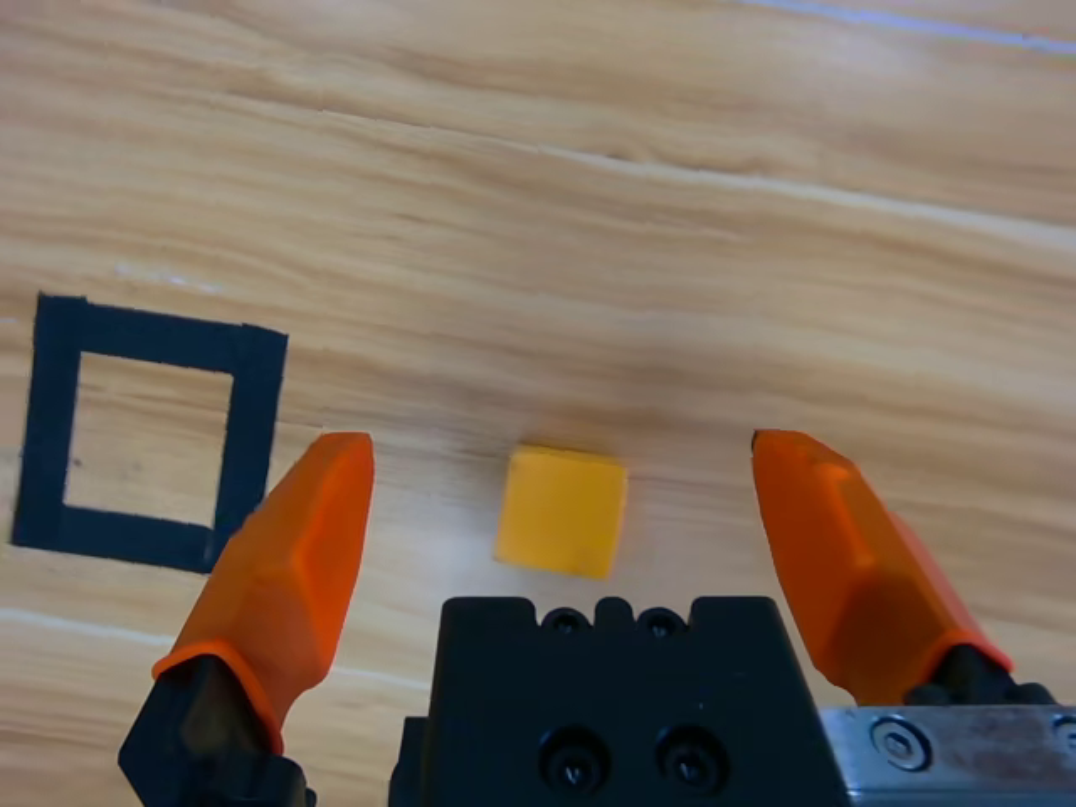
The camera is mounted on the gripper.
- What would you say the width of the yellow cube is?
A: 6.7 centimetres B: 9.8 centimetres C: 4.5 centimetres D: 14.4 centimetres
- C
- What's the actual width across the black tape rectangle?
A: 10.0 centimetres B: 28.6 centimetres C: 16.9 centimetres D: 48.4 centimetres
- A
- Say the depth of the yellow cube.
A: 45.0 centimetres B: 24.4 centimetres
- B
